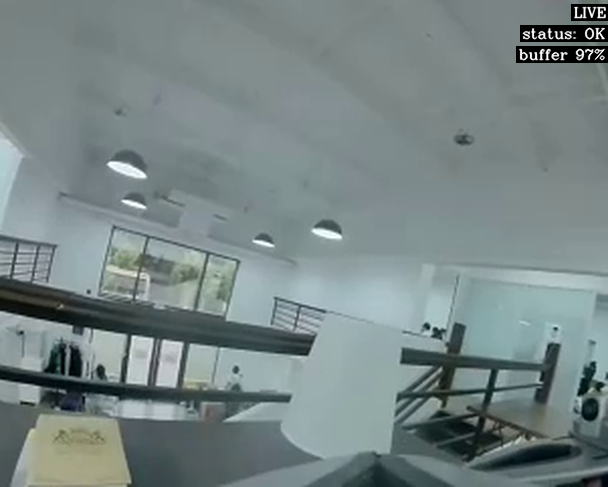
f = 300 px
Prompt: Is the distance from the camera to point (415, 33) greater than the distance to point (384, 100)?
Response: no

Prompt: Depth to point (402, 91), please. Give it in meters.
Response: 3.48 metres

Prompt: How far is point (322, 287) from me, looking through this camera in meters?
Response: 6.96 metres

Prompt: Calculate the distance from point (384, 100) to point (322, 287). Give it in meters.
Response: 4.34 metres

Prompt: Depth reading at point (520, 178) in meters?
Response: 3.78 metres

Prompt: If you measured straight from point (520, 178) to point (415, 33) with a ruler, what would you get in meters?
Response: 2.58 metres

